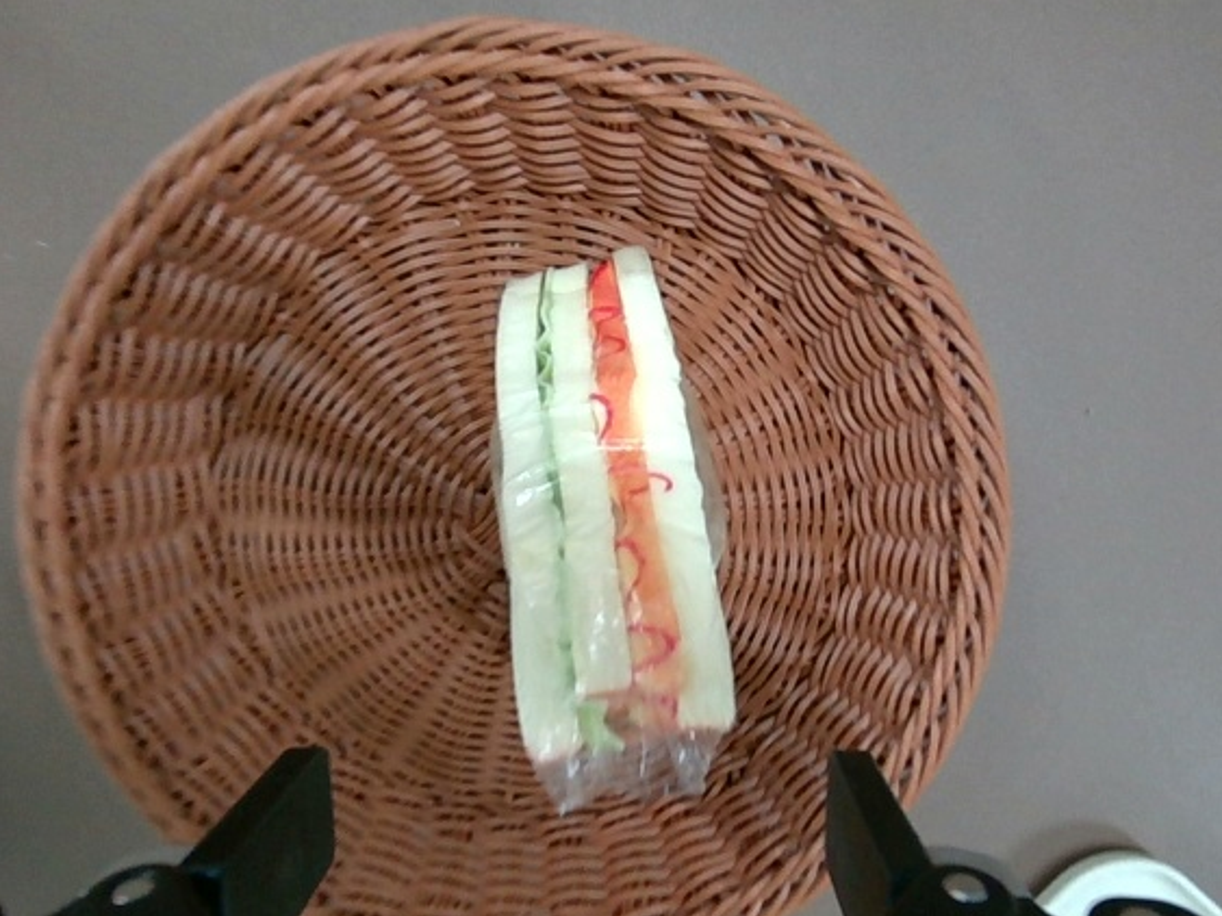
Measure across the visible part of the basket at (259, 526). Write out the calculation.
True size ≈ 28.5 cm
Opposite edges: (177, 837), (851, 163)
Size in pixels = sqrt((851 - 177)^2 + (837 - 163)^2) = 953 px
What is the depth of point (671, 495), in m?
0.203
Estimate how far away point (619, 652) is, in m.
0.180
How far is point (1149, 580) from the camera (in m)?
0.314
